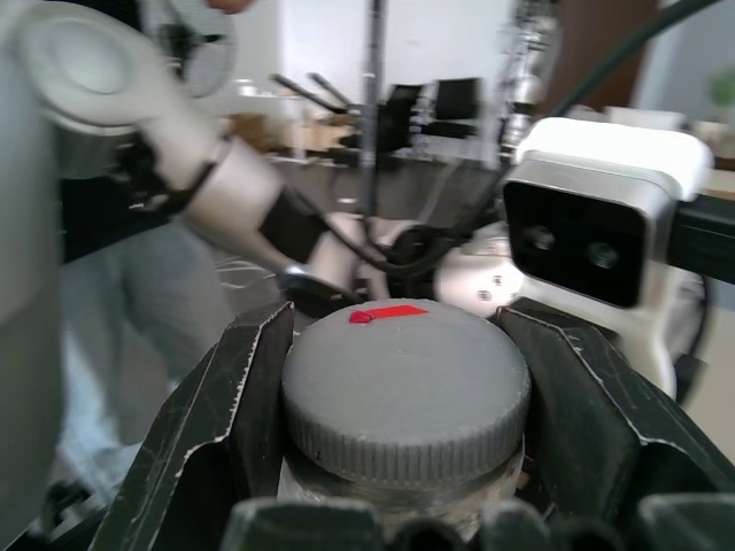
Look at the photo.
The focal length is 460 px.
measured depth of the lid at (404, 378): 3 inches
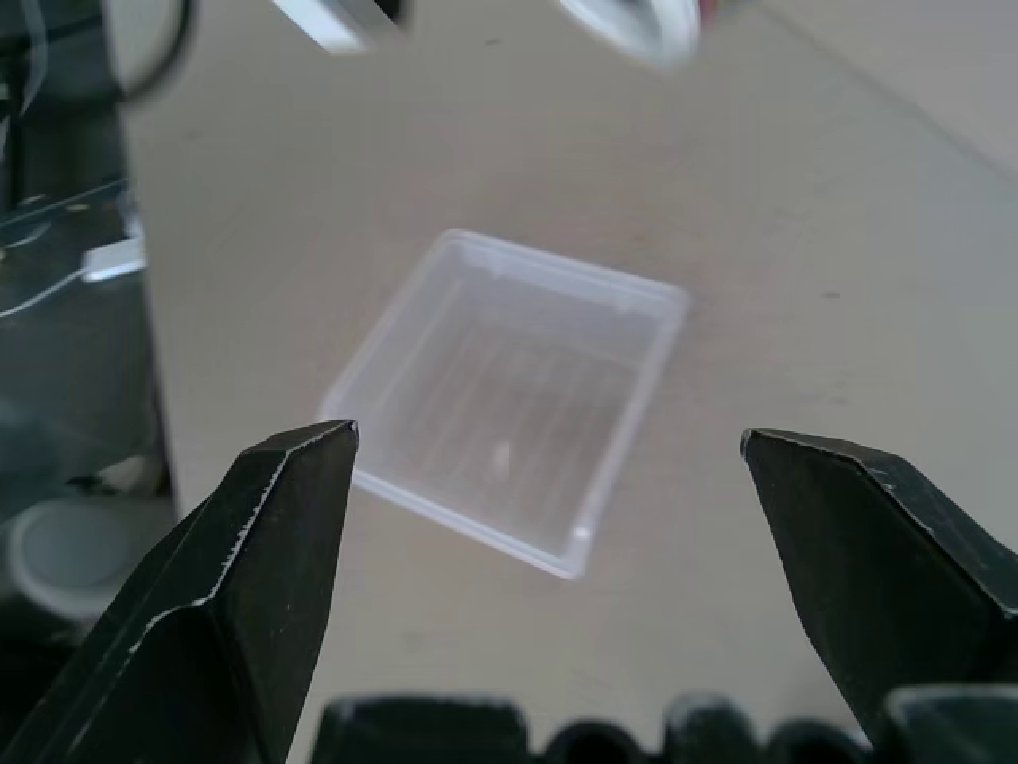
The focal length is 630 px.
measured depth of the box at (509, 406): 10 inches
